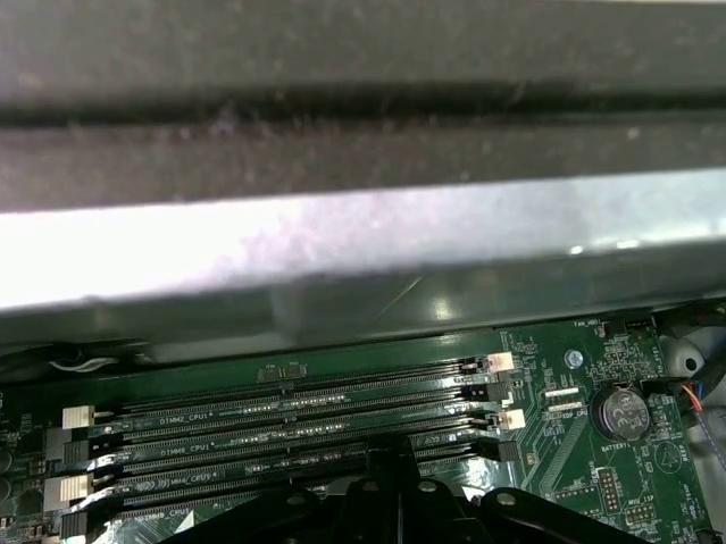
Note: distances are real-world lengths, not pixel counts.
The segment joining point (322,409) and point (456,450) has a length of 52 millimeters.
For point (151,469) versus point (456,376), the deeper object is point (456,376).
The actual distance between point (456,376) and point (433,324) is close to 24 millimeters.
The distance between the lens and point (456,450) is 166 millimeters.
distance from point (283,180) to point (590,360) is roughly 194 millimeters
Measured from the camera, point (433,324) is 170 millimeters away.
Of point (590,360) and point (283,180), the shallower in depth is point (283,180).
